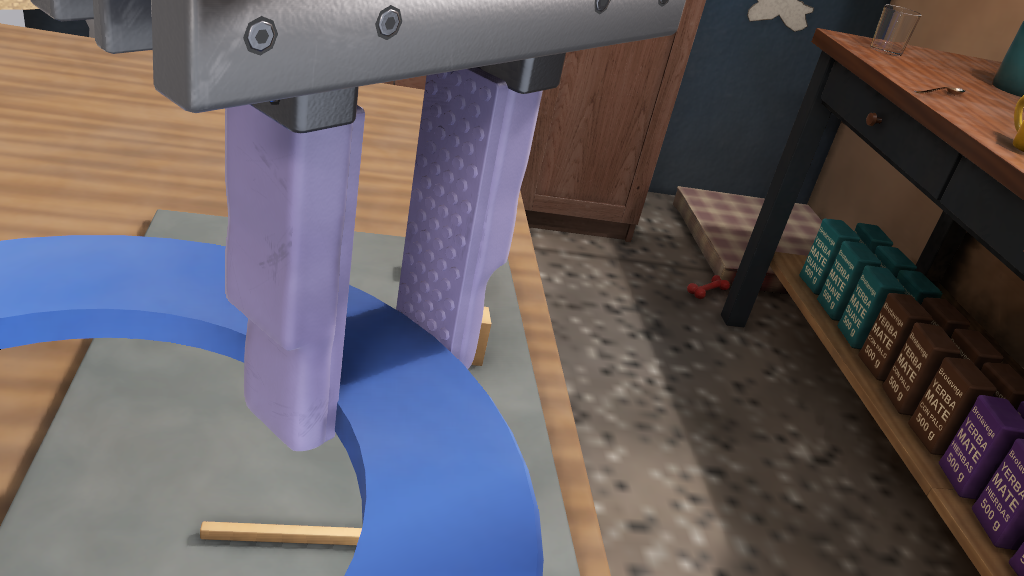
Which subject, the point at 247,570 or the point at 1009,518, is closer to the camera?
the point at 247,570

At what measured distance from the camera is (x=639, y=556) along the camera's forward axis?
5.177ft

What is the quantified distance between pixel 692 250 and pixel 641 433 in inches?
38.77

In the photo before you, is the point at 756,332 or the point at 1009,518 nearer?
the point at 1009,518

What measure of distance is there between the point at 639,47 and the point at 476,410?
2.289 meters

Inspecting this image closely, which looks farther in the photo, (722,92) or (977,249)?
(722,92)

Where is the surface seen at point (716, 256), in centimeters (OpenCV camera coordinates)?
(61.6, -9.5, 258.4)

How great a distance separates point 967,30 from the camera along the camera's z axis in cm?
239.2

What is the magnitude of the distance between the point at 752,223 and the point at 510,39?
2.786 metres

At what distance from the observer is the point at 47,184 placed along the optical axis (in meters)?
0.688

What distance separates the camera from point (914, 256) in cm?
250.6

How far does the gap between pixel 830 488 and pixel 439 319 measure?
1.846m

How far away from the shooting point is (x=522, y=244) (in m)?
0.759

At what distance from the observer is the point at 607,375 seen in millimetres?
2046

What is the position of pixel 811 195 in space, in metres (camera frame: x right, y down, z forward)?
(1.090, -0.337, 3.121)

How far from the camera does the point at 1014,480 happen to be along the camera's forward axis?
1431 mm

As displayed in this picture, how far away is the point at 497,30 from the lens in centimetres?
13.8

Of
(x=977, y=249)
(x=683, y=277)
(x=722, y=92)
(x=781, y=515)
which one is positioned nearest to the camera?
(x=781, y=515)

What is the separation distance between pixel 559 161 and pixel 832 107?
0.807 m

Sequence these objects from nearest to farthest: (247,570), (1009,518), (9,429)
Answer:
1. (247,570)
2. (9,429)
3. (1009,518)

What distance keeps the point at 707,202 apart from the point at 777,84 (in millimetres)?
462

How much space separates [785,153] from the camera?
2132mm

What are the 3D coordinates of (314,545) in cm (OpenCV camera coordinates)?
(-9.8, 12.7, 42.4)
